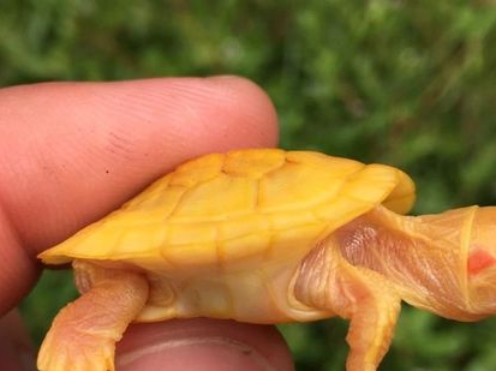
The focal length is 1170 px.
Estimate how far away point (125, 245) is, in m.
0.095
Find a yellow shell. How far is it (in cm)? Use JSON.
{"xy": [234, 228], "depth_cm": 9.3}
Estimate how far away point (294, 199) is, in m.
0.094
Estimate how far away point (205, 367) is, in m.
0.099
